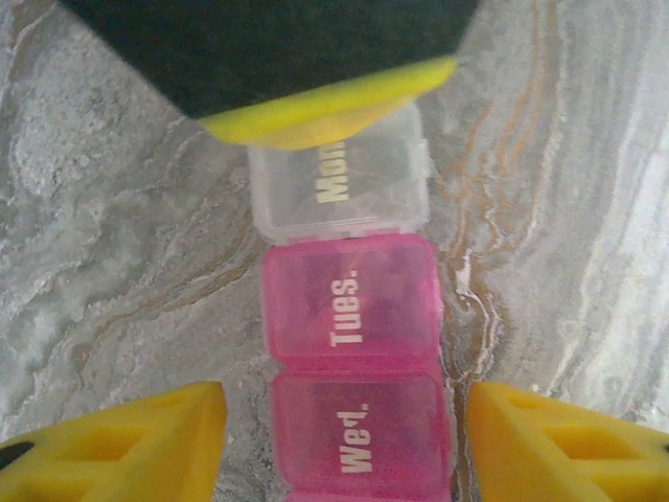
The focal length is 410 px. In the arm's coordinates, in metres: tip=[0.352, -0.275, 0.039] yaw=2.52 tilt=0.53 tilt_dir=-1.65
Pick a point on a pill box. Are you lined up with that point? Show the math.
Pill box: at (349, 297)
Where the gripper would land: (345, 406)
Offset right in the image ~ 0.003 m
Offset up in the image ~ 0.025 m
Image right, in the arm's axes = (cos(yaw), sin(yaw)) = (cos(2.52), sin(2.52)) = (-0.813, 0.582)
Image up, in the arm's axes = (-sin(yaw), cos(yaw)) = (-0.582, -0.813)
Move = offset right * image right + offset up * image up = 0.003 * (-0.813, 0.582) + 0.025 * (-0.582, -0.813) = (-0.017, -0.019) m
New position = tip + move = (0.352, -0.275) + (-0.017, -0.019) = (0.335, -0.294) m
Length of the move = sqrt((-0.017)**2 + (-0.019)**2) = 0.025 m
Lined up (within 0.02 m)? 0.025 >= 0.02, so no
